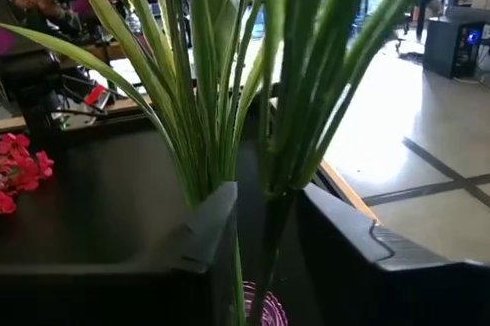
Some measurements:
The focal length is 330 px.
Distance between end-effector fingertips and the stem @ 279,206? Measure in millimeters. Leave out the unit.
8

